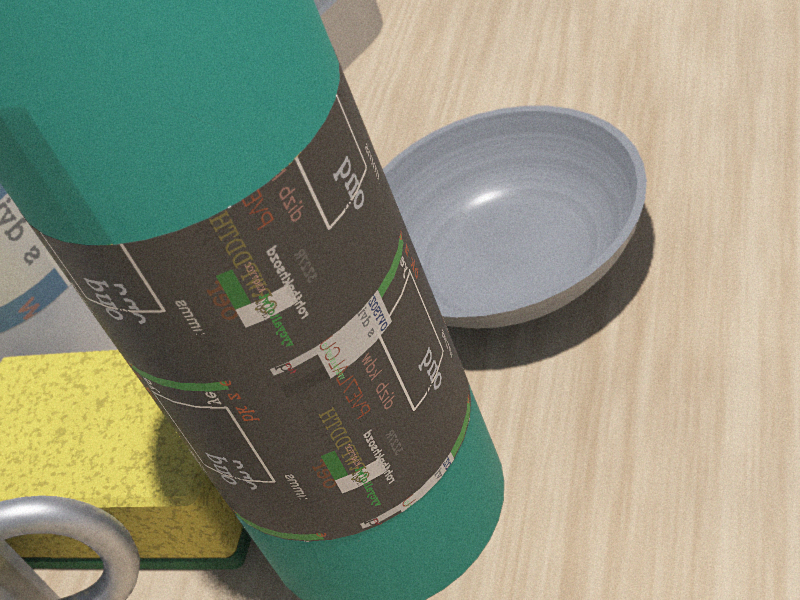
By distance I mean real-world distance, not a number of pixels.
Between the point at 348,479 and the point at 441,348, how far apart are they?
4.1 cm

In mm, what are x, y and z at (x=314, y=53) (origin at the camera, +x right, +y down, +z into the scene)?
(-17, -49, 236)

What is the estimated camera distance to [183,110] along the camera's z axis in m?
0.214

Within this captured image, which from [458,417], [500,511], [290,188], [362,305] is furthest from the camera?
[500,511]

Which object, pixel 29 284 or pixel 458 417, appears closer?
pixel 458 417

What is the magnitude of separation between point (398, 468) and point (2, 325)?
6.98 inches

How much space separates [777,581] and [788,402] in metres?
0.058

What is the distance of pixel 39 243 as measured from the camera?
15.70 inches

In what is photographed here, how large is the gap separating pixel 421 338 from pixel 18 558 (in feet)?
0.473

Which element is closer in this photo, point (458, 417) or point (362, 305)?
point (362, 305)

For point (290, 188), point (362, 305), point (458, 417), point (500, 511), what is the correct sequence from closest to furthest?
point (290, 188)
point (362, 305)
point (458, 417)
point (500, 511)

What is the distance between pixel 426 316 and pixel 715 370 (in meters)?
0.112

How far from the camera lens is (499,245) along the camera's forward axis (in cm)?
41.5

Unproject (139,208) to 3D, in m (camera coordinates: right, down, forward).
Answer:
(-0.050, -0.017, 0.225)

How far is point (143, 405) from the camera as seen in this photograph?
1.194 ft

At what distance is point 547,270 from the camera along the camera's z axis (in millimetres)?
400

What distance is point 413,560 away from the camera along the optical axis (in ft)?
1.047

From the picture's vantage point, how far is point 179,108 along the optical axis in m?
0.213

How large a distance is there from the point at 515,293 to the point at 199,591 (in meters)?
0.140

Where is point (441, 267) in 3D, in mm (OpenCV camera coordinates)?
(15, -11, 417)

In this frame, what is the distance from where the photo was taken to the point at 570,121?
0.415 m

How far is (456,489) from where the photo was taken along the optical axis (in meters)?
0.317
